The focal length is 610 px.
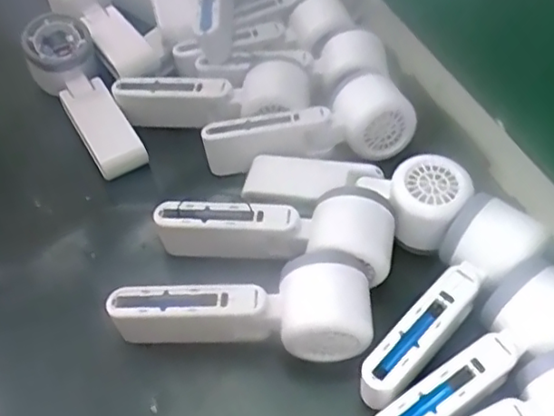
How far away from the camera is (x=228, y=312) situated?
388 mm

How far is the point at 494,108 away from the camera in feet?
4.210

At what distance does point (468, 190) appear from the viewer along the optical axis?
1.414 ft

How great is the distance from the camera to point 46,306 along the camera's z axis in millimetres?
421

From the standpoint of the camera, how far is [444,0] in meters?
1.144

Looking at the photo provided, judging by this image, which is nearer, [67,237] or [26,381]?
[26,381]

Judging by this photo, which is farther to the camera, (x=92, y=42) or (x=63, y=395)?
(x=92, y=42)

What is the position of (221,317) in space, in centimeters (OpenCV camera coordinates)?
(-3.5, 6.9, 39.0)

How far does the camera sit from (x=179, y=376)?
1.346 ft

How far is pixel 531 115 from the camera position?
1.296m

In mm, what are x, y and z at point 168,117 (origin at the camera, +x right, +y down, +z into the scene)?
(-92, -76, 518)

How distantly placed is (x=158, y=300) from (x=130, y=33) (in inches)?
10.98

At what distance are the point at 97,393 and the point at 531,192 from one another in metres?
0.357

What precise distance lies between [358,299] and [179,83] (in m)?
0.241

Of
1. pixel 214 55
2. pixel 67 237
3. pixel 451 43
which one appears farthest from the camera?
pixel 451 43

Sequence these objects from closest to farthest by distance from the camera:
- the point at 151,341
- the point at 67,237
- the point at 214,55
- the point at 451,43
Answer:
the point at 151,341
the point at 67,237
the point at 214,55
the point at 451,43

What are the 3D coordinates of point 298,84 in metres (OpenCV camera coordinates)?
(0.018, -0.105, 0.523)

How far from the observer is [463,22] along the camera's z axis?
1174 millimetres

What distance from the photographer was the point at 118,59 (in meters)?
0.549

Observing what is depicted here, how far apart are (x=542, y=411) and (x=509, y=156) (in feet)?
0.723

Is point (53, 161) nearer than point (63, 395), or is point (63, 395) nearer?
point (63, 395)

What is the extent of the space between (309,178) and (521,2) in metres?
0.924

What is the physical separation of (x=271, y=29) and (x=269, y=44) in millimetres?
18
